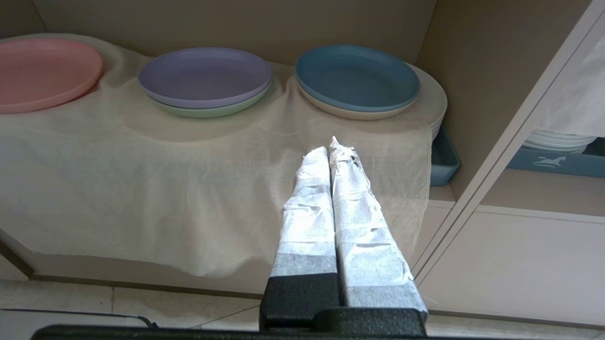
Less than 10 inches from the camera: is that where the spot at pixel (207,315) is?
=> nope
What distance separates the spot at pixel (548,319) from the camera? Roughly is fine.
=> The camera is 28 inches from the spot at pixel (548,319).
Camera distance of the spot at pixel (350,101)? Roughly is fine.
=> The spot at pixel (350,101) sits about 17 inches away.
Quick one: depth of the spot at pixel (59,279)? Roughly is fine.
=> Depth: 27 inches.
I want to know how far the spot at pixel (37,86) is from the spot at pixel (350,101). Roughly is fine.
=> I'd say 18 inches.
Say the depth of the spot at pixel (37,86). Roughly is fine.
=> The spot at pixel (37,86) sits about 18 inches away.
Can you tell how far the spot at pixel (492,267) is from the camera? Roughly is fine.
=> About 22 inches from the camera.
